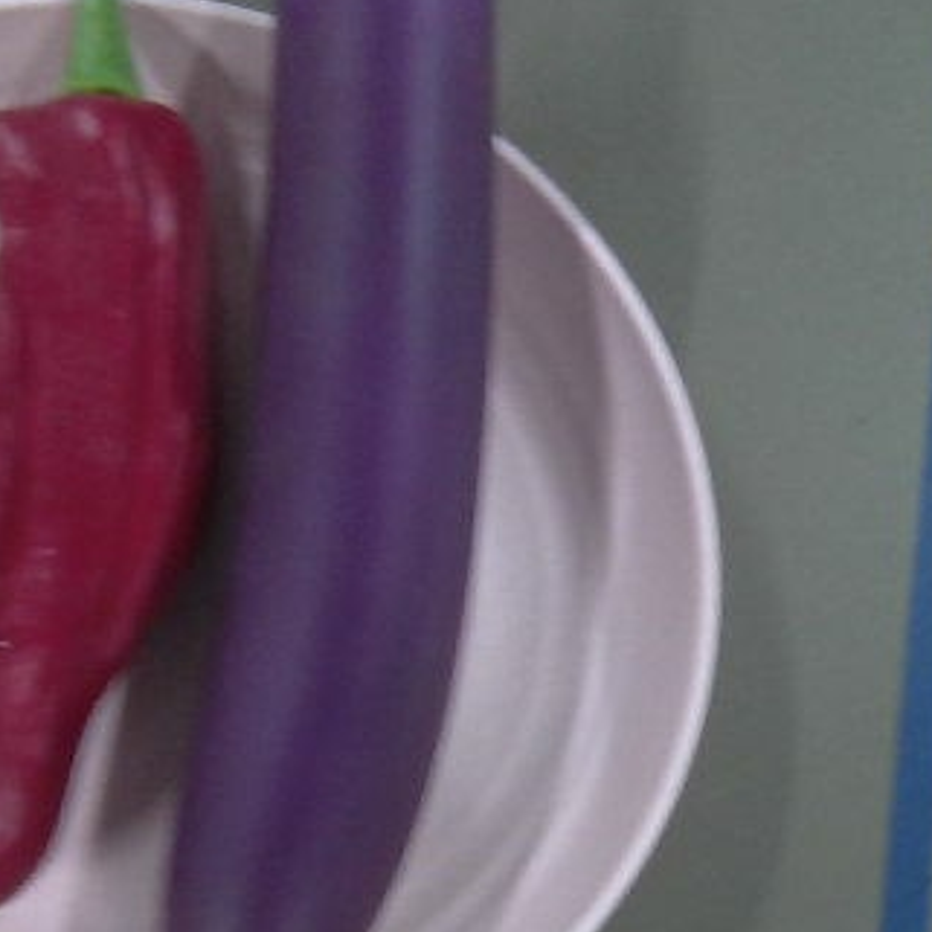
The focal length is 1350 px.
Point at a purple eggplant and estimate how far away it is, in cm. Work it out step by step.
Position in the image: (332, 660)
Edge pixels: (237, 493), (470, 521)
Span in the image = √((470 − 237)² + (521 − 493)²) = 235 px
Actual span ≈ 3.7 cm
Depth = focal length × actual span ÷ span in the image = 1350 × 3.7 ÷ 235 = 21.3 cm
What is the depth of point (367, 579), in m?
0.210
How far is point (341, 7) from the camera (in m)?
0.209
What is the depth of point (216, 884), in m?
0.212
